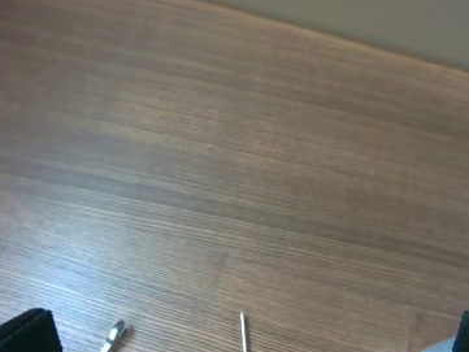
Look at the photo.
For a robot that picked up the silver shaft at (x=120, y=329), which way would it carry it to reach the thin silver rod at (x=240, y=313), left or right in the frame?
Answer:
right
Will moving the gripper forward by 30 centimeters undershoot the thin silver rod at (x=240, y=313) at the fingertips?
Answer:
nope
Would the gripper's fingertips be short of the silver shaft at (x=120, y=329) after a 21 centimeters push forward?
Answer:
nope
